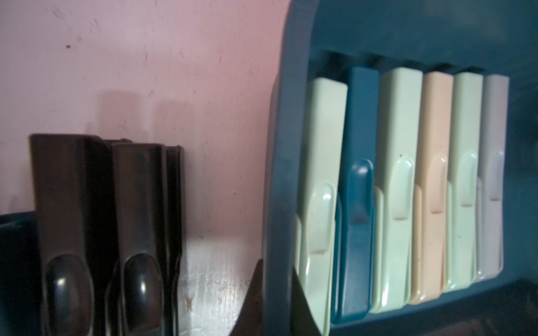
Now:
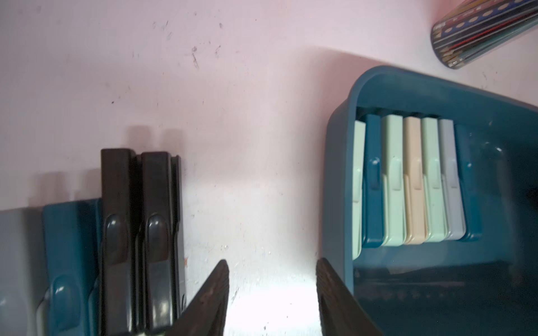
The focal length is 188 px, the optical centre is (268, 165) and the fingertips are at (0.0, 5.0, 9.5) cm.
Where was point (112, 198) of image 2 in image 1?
[56, 225]
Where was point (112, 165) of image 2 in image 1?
[53, 164]
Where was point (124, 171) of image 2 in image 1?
[78, 175]
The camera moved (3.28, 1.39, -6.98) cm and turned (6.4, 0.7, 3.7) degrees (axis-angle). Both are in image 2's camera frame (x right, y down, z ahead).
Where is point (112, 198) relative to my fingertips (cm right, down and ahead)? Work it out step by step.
Same point in image 1: (56, 225)
Lens distortion: small
With the camera's turn undone = (56, 225) rotated by (-6.4, -0.7, -3.7) degrees = (46, 265)
Parallax in y = 265 - 198 = 67 px
Pixels from centre = 265 - 165 = 100 px
Depth = (focal length * move down - pixels from centre * move ahead) / parallax = (188 * 1.39 - 100 * (-6.98)) / 67 = (261.32 - (-698)) / 67 = 959.32 / 67 = 14.3 cm
Right of the camera: about -11.9 cm
Down from the camera: about 2.3 cm
From the fingertips = (right, down, depth) - fingertips = (-11.9, 2.3, 14.3) - (0.0, 5.0, 9.5) = (-11.9, -2.7, 4.8) cm
Between the fingers? no
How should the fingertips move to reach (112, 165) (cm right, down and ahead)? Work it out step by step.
Same point in image 1: (53, 164)
Lens distortion: small
With the camera's turn undone = (53, 164) rotated by (-6.4, -0.7, -3.7) degrees = (47, 200)
Parallax in x = 47 - 112 = -65 px
Pixels from centre = 47 - 268 = -221 px
Depth = (focal length * move right - pixels from centre * move ahead) / parallax = (188 * 3.28 - (-221) * (-6.98)) / (-65) = (616.64 - 1542.58) / (-65) = -925.94 / (-65) = 14.2 cm
Right of the camera = (x - centre x) * depth / focal length = (112 - 268) * 14.2 / 188 = -11.8 cm
Down from the camera = (y - centre y) * depth / focal length = (165 - 165) * 14.2 / 188 = 0.0 cm
From the fingertips = (right, down, depth) - fingertips = (-11.8, 0.0, 14.2) - (0.0, 5.0, 9.5) = (-11.8, -5.0, 4.7) cm
Between the fingers? no
